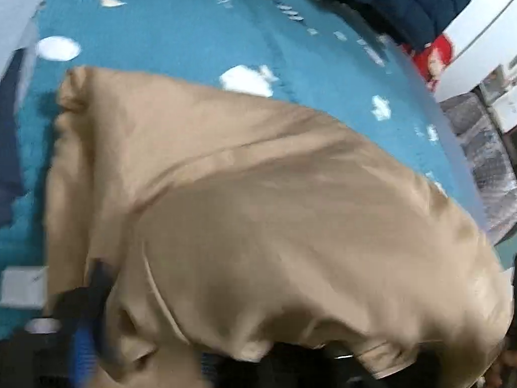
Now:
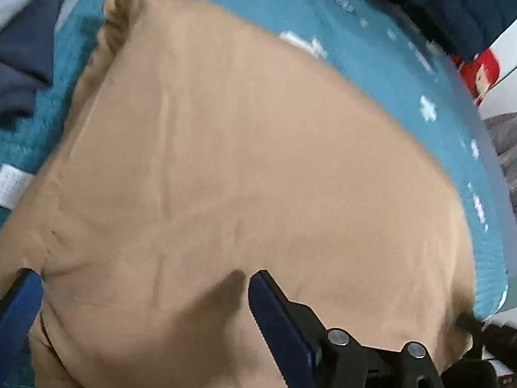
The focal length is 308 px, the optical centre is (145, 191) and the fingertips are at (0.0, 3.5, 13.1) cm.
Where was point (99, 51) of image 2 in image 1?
[65, 140]
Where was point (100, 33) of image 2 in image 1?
[62, 119]
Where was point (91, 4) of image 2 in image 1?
[45, 74]
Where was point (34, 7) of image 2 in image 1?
out of view
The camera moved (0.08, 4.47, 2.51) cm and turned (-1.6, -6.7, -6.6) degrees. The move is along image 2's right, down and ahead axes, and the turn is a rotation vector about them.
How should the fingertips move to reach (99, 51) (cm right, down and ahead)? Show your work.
Same point in image 1: (65, 140)
Lens distortion: too large to triangulate
Depth ≈ 18.1 cm
Right of the camera ≈ -2.9 cm
Down from the camera ≈ -9.0 cm
Offset = (right, down, depth) - fingertips = (-2.9, -9.0, 18.1) - (0.0, 3.5, 13.1) = (-2.9, -12.5, 5.0) cm
Between the fingers? no
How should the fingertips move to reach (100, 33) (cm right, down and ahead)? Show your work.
Same point in image 1: (62, 119)
Lens distortion: too large to triangulate
Depth ≈ 18.6 cm
Right of the camera ≈ -3.0 cm
Down from the camera ≈ -10.6 cm
Offset = (right, down, depth) - fingertips = (-3.0, -10.6, 18.6) - (0.0, 3.5, 13.1) = (-3.0, -14.1, 5.5) cm
Between the fingers? no
